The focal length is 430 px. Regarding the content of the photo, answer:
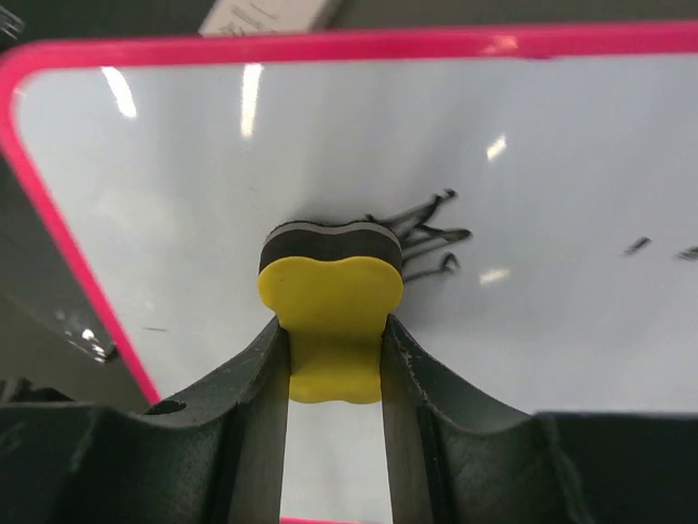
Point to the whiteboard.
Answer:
(218, 164)

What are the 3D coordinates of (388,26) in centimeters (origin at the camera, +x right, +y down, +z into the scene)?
(2.6, -15.3, 27.1)

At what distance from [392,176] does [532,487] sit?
98mm

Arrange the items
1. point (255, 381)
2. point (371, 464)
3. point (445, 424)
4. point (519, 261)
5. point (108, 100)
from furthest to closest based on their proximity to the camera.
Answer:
1. point (371, 464)
2. point (519, 261)
3. point (108, 100)
4. point (255, 381)
5. point (445, 424)

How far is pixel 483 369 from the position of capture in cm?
16.6

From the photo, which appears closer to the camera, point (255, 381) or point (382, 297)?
point (255, 381)

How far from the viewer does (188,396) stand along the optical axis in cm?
8.0

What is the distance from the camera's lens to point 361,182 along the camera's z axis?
12.8 centimetres

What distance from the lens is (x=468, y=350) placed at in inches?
6.36

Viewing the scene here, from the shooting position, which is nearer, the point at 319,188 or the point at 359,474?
the point at 319,188

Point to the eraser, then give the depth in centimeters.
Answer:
[331, 300], 12.5 centimeters

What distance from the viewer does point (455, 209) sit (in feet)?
0.43

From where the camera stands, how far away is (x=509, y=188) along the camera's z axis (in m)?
0.13

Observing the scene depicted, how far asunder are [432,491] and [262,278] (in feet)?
0.24

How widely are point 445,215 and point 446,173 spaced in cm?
1.4

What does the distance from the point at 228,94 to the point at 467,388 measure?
0.311 feet

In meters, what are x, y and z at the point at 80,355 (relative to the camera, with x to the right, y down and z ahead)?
(-0.195, 0.065, 0.306)

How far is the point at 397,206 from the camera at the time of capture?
0.13 m

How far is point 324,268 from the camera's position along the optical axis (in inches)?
4.65
